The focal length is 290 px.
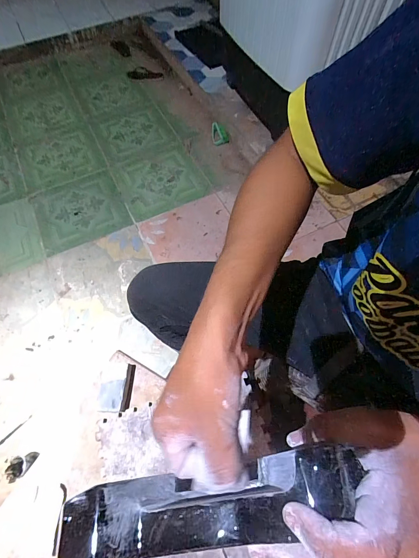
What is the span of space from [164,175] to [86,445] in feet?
3.832

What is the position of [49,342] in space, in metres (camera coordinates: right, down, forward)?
(-0.577, 0.230, 1.052)

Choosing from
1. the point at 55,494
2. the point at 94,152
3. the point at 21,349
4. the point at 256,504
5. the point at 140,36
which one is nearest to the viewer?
the point at 256,504

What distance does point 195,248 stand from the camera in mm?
1195

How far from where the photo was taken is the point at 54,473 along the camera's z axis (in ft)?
1.750

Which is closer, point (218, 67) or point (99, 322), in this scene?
point (99, 322)

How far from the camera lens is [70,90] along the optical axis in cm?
170.4

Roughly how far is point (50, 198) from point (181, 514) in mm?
1431

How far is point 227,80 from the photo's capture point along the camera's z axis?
1.514 metres

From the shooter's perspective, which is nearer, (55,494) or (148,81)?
(55,494)

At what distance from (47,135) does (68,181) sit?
13.38 inches

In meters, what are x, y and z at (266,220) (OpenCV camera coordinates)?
(0.053, -0.056, 0.277)

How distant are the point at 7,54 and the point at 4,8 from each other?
0.589 metres

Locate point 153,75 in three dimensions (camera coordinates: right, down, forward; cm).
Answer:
(-32.2, -117.2, 168.2)

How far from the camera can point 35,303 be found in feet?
3.659

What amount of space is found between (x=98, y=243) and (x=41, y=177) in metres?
0.502

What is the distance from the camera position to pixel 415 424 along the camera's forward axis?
0.671 feet

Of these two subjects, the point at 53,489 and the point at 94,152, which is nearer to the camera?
the point at 53,489

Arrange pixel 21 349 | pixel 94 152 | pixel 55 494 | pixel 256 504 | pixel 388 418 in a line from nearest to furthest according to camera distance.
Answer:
pixel 256 504 → pixel 388 418 → pixel 55 494 → pixel 21 349 → pixel 94 152

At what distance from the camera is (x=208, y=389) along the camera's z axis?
0.212 meters

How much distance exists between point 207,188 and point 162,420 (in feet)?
4.105

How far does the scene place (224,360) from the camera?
222 mm

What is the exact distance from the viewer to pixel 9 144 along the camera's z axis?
1.487 metres
